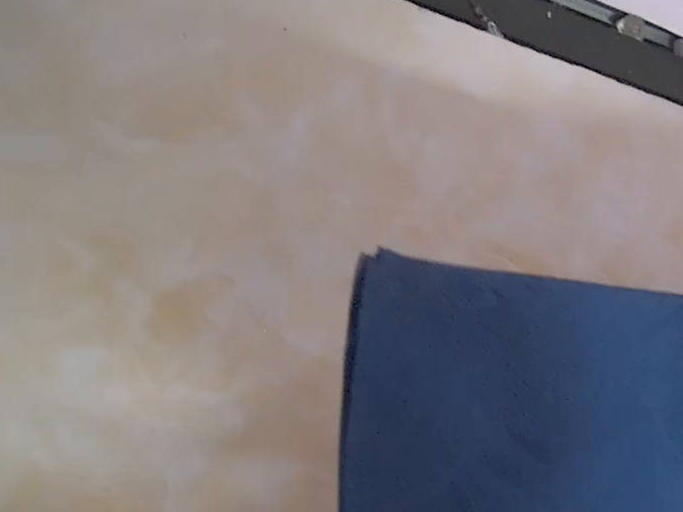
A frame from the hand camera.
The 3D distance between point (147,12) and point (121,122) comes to 3.3 centimeters.
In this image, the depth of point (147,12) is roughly 21.7 centimeters.
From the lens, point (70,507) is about 17.6 centimeters away.
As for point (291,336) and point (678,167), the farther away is point (678,167).
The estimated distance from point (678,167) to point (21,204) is 19.9 centimeters.
